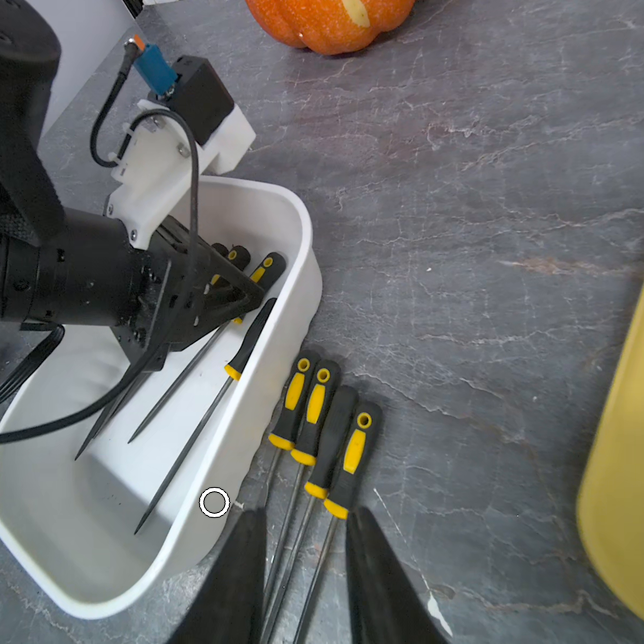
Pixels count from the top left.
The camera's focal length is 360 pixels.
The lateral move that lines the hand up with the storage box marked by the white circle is 2.0 inches left.
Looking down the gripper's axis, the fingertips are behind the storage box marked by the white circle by 2.8 inches.
